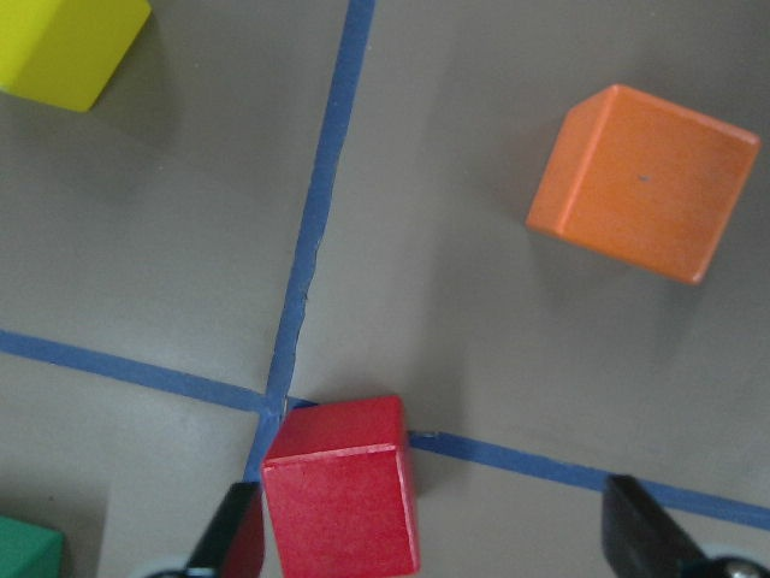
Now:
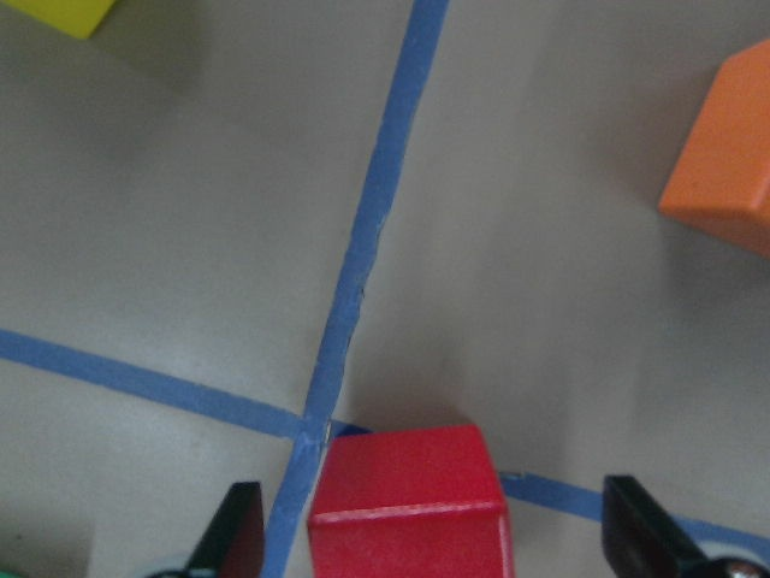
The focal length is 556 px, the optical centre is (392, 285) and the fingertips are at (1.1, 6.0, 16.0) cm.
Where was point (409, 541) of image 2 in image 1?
[333, 476]
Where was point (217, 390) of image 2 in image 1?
[198, 377]
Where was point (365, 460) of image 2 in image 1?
[308, 423]
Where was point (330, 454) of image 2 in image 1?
[285, 421]
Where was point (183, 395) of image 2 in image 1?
[173, 382]
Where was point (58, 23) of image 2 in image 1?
[64, 103]
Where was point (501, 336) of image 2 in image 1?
[414, 327]
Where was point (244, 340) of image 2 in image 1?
[218, 337]
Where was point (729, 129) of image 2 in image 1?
[562, 166]
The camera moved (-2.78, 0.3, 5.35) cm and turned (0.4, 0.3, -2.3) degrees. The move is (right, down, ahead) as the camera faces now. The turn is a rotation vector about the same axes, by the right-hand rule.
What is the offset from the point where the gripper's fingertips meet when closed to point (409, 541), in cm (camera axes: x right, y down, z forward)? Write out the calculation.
Same point in image 1: (333, 476)
Lens distortion: small
Corrected for the turn = (333, 476) rotated by (-0.4, -0.3, 2.3) degrees = (322, 478)
Shift in x = 322 - 409 = -87 px
Pixels from centre = 322 - 392 = -70 px
Depth = (focal length * move right - pixels from centre * move ahead) / shift = (556 * (-2.78) - (-70) * 5.35) / (-87) = (-1545.68 - (-374.5)) / (-87) = -1171.18 / (-87) = 13.5 cm
Right of the camera = (x - centre x) * depth / focal length = (409 - 392) * 13.5 / 556 = 0.4 cm
Down from the camera = (y - centre y) * depth / focal length = (541 - 285) * 13.5 / 556 = 6.2 cm
From the fingertips = (right, down, depth) - fingertips = (0.4, 6.2, 13.5) - (1.1, 6.0, 16.0) = (-0.7, 0.2, -2.5) cm
If I closed now, would that point be between the fingertips? yes
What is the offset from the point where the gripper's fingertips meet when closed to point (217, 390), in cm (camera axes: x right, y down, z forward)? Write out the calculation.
Same point in image 1: (198, 377)
Lens distortion: small
Corrected for the turn = (198, 377) rotated by (-0.4, -0.3, 2.3) degrees = (191, 373)
Shift in x = 191 - 217 = -26 px
Pixels from centre = 191 - 392 = -201 px
Depth = (focal length * move right - pixels from centre * move ahead) / shift = (556 * (-2.78) - (-201) * 5.35) / (-26) = (-1545.68 - (-1075.35)) / (-26) = -470.33 / (-26) = 18.1 cm
Right of the camera = (x - centre x) * depth / focal length = (217 - 392) * 18.1 / 556 = -5.7 cm
Down from the camera = (y - centre y) * depth / focal length = (390 - 285) * 18.1 / 556 = 3.4 cm
From the fingertips = (right, down, depth) - fingertips = (-5.7, 3.4, 18.1) - (1.1, 6.0, 16.0) = (-6.8, -2.6, 2.1) cm
If I closed now, would that point be between the fingertips? no
